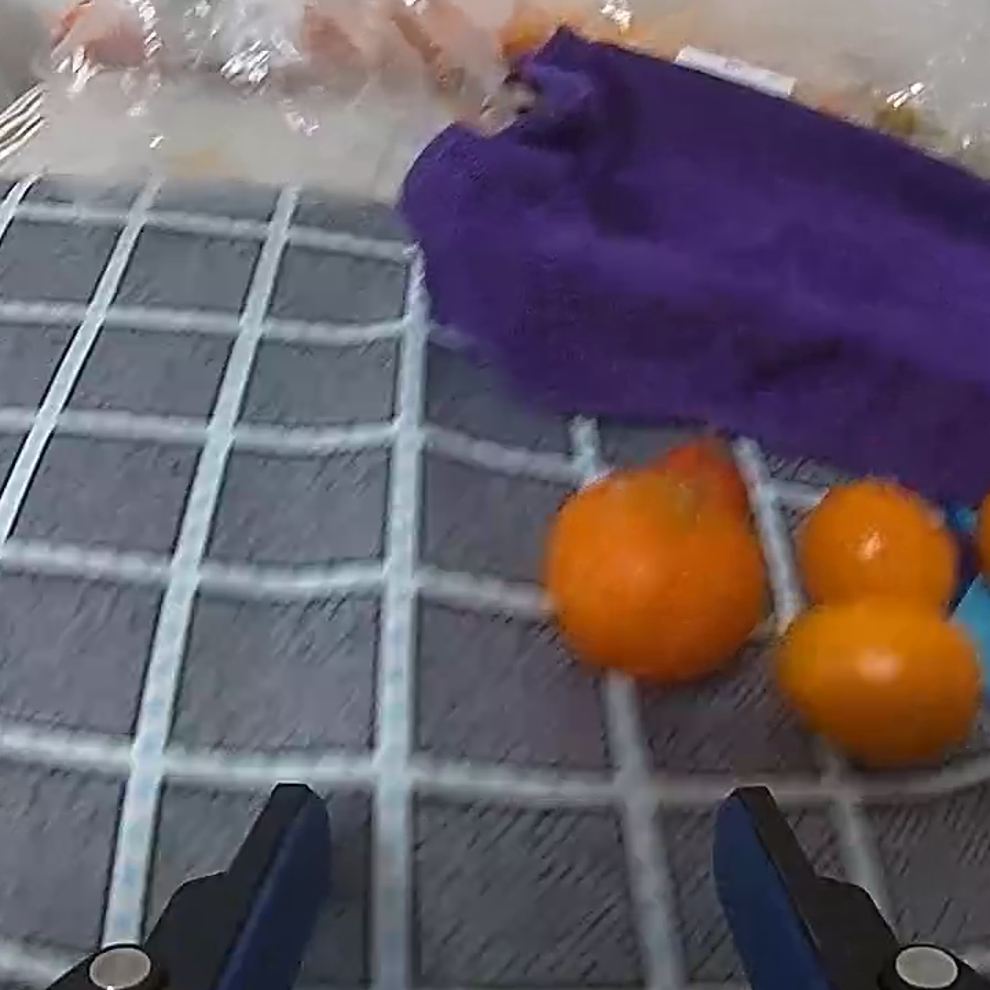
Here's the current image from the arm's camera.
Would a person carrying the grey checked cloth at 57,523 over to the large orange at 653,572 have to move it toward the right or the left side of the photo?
Right.

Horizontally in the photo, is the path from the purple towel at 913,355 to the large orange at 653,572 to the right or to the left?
Left.

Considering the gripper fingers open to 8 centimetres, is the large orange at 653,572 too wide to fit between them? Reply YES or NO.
NO.

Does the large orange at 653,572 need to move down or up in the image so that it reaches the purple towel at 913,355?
Up.

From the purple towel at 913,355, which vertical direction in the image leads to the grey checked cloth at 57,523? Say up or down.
Down.

